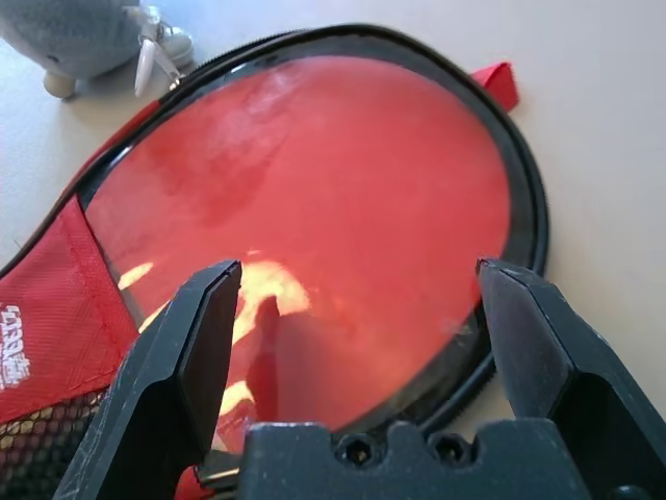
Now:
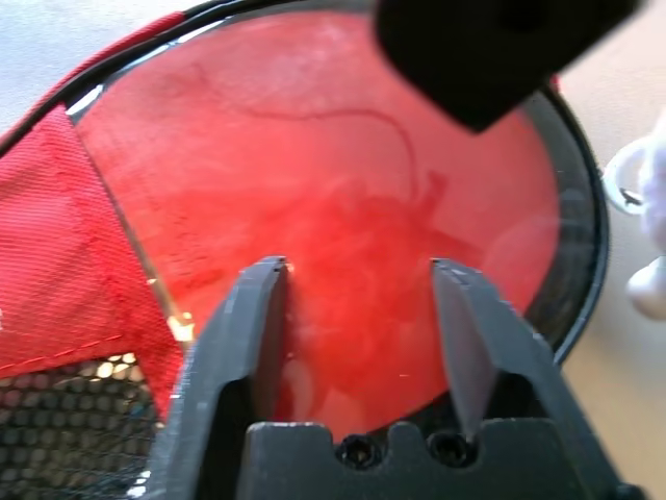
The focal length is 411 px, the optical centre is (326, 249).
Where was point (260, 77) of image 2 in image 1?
[225, 134]
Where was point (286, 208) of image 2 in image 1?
[253, 242]
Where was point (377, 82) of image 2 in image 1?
[325, 117]
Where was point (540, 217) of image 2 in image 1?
[490, 210]
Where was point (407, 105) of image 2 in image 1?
[354, 131]
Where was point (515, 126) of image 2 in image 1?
[456, 129]
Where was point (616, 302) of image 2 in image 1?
[589, 281]
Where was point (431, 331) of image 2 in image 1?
[388, 333]
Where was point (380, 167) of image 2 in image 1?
[332, 191]
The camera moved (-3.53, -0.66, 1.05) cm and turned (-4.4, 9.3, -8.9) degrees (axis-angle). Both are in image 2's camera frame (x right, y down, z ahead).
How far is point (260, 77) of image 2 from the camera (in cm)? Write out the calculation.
In image 1: (225, 134)
Lens distortion: small
Without the rotation = (225, 134) rotated by (4.4, -9.3, 8.9) degrees = (171, 71)
Parallax in x = 171 - 260 = -89 px
Pixels from centre = 171 - 326 = -155 px
Depth = (focal length * move right - pixels from centre * move ahead) / parallax = (411 * (-3.53) - (-155) * 1.05) / (-89) = (-1450.83 - (-162.75)) / (-89) = -1288.08 / (-89) = 14.5 cm
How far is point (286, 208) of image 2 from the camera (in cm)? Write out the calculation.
In image 1: (253, 242)
Lens distortion: small
Without the rotation = (253, 242) rotated by (4.4, -9.3, 8.9) degrees = (186, 192)
Parallax in x = 186 - 286 = -100 px
Pixels from centre = 186 - 326 = -140 px
Depth = (focal length * move right - pixels from centre * move ahead) / parallax = (411 * (-3.53) - (-140) * 1.05) / (-100) = (-1450.83 - (-147)) / (-100) = -1303.83 / (-100) = 13.0 cm
